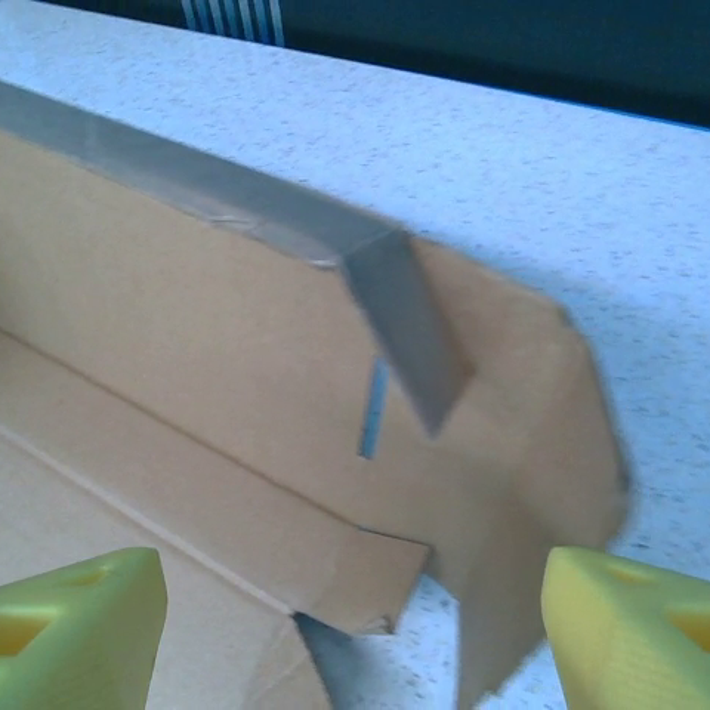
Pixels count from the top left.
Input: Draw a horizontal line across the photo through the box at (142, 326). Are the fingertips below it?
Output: yes
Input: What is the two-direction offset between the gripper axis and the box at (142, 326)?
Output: left: 9.9 cm, down: 3.6 cm
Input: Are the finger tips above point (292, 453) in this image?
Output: no
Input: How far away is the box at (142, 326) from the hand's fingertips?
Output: 21.6 cm
